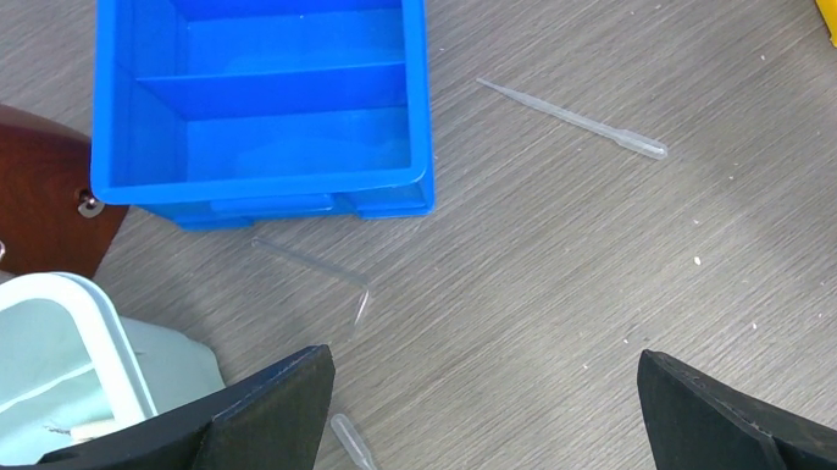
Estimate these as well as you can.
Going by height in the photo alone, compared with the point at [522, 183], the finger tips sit lower.
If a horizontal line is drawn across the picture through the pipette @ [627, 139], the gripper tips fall below it.
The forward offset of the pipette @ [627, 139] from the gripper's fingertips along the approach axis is 26.2 centimetres.
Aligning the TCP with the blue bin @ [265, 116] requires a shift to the left.
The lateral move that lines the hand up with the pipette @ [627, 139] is 10.6 centimetres to the right.
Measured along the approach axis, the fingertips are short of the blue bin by 27.6 centimetres.
